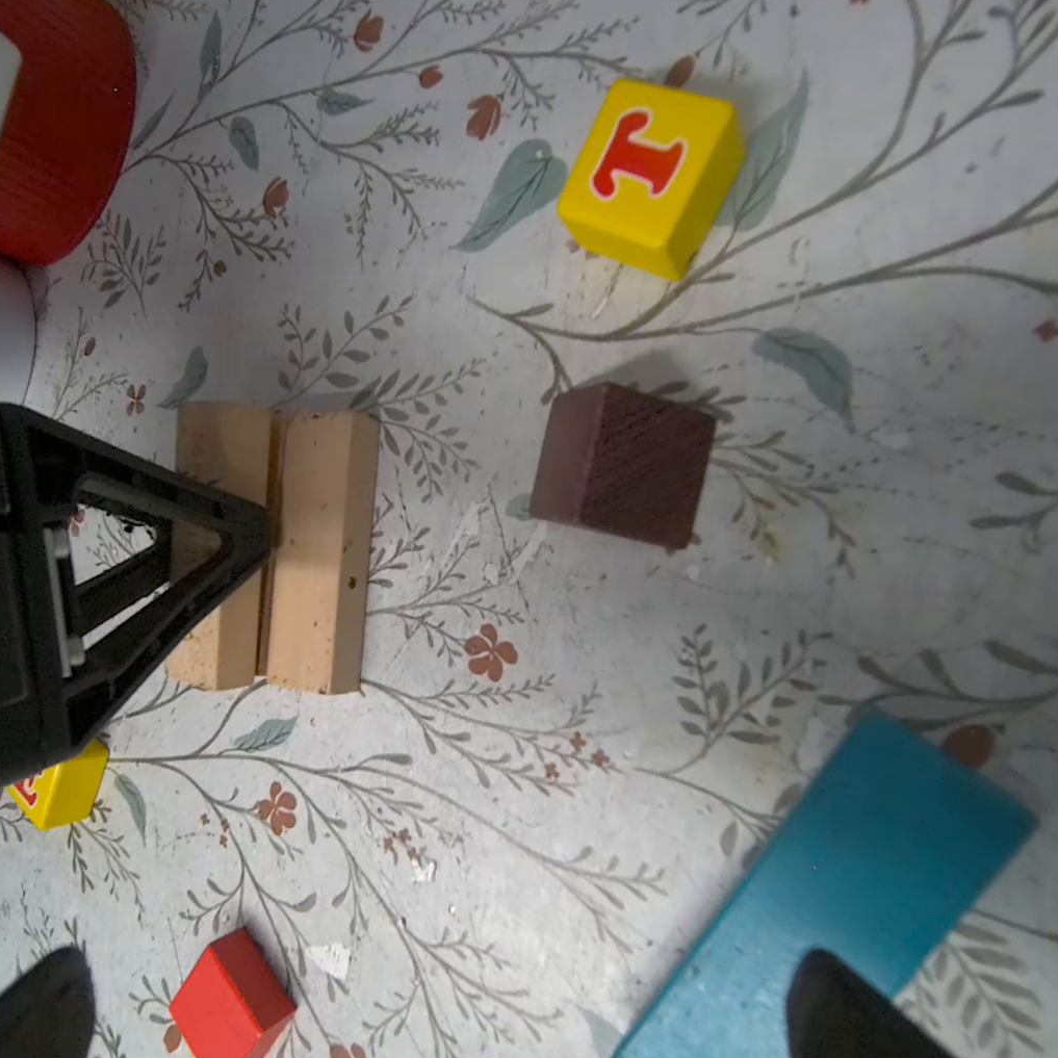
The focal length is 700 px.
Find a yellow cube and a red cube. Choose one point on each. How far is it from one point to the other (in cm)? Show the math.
Yellow cube: at (647, 189), depth: about 14.9 cm
Red cube: at (231, 1008), depth: about 20.8 cm
Offset in the image plane: about 22.3 cm
Depth offset = 20.8 - 14.9 = 5.9 cm
Straight-line distance = sqrt(offset in the image plane^2 + depth offset^2) = sqrt(22.3^2 + 5.9^2) = 23.1 cm
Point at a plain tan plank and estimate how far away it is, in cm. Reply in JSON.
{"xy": [328, 440], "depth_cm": 19.8}
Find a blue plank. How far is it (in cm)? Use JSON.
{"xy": [897, 840], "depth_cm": 12.6}
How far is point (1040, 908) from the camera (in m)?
0.13
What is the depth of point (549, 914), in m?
0.17
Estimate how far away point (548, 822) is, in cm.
17.6
